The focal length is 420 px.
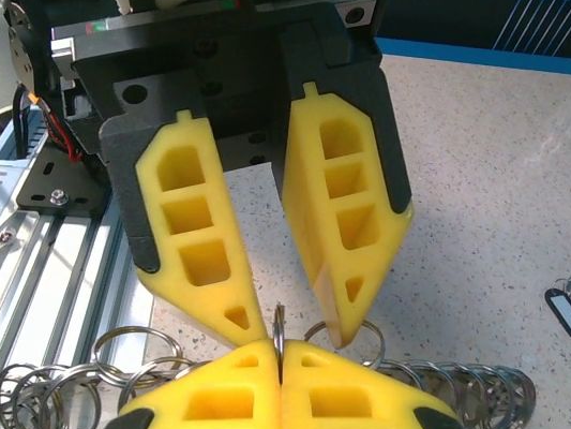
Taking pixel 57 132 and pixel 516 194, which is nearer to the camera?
pixel 57 132

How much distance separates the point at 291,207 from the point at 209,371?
0.074 metres

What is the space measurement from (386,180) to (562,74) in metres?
0.715

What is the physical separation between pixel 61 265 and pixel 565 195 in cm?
50.0

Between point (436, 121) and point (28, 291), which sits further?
point (436, 121)

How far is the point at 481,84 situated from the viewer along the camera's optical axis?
1.964 ft

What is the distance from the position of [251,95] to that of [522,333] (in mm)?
316

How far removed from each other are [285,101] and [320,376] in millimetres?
76

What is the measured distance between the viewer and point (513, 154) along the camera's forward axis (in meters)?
0.496

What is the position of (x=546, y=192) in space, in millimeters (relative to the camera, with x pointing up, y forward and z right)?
(24, 458, 284)

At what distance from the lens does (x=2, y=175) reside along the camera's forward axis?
1.188 feet

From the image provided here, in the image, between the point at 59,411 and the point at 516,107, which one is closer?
the point at 59,411

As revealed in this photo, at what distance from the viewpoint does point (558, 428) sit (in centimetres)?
29.1

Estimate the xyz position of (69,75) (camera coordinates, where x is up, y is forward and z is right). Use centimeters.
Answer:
(3.9, 11.5, -6.1)

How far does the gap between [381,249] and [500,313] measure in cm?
29.1

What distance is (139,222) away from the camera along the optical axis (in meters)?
0.099

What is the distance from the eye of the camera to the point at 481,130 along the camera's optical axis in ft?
1.708

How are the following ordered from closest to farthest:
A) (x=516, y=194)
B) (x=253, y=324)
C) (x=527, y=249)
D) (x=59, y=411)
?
(x=253, y=324) → (x=59, y=411) → (x=527, y=249) → (x=516, y=194)

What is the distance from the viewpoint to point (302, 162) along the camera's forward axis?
0.109 m

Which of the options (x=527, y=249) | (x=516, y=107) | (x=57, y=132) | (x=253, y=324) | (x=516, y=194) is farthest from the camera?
(x=516, y=107)

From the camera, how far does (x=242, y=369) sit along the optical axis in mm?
76

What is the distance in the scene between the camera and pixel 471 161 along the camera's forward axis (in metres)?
0.475

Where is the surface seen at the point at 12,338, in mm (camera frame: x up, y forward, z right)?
(-83, 275, -183)
